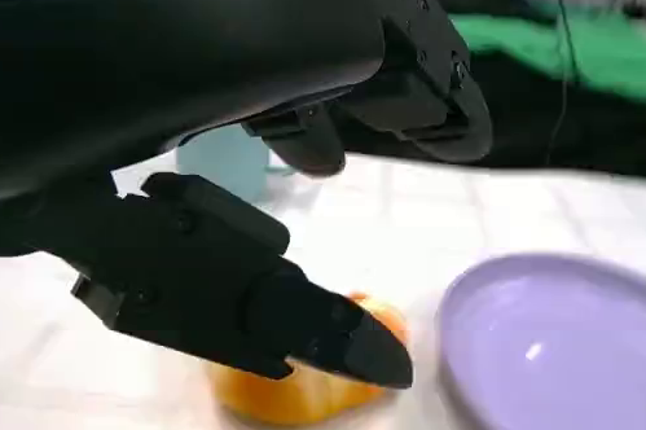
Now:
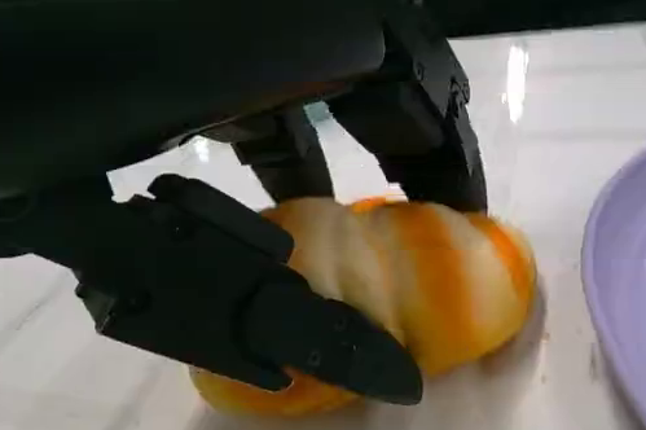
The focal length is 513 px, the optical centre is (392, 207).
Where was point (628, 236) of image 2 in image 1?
[457, 317]
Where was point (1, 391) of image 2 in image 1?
[43, 392]
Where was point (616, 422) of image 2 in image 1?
[448, 409]
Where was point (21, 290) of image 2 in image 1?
[17, 318]
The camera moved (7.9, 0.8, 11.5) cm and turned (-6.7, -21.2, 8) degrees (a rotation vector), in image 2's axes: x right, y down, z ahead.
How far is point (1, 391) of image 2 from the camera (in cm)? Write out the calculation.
Match in image 1: (43, 392)
Lens distortion: too large to triangulate
Depth: about 17.3 cm
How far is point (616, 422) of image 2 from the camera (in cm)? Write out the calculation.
Match in image 1: (448, 409)
Lens distortion: small
Without the rotation = (448, 409) rotated by (6.7, 21.2, -8) degrees = (679, 338)
Shift in y = 338 - 422 = -84 px
Pixels from centre = 338 - 207 = 131 px
Depth = (focal length * move down - pixels from centre * move ahead) / shift = (513 * 0.8 - 131 * 11.5) / (-84) = (410.4 - 1506.5) / (-84) = -1096.1 / (-84) = 13.0 cm
